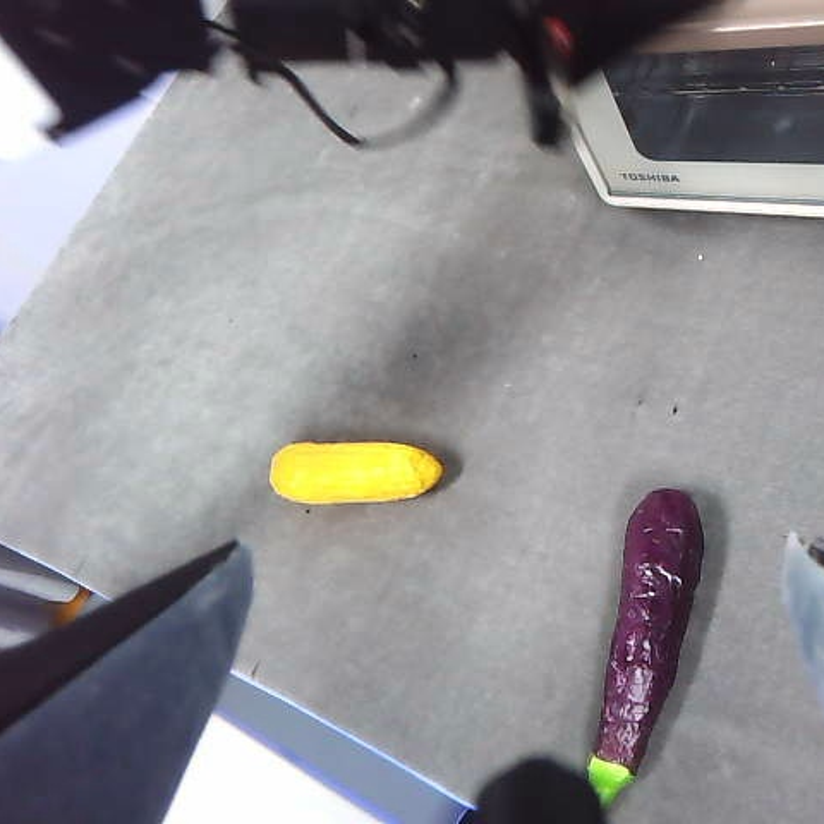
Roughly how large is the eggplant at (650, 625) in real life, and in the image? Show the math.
True size ≈ 14.9 cm
Opposite edges: (625, 784), (673, 490)
Size in pixels = √((673 - 625)² + (784 - 490)²) = 298 px
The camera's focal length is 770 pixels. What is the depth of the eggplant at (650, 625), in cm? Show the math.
Depth = focal length · true size / size in pixels = 770 · 14.9 / 298 = 38.5 cm
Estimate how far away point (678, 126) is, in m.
0.452
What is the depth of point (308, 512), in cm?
56.6
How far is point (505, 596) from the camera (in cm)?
47.4
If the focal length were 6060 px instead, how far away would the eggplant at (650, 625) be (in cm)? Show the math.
Depth = focal length · true size / size in pixels = 6060 · 14.9 / 298 = 303.0 cm
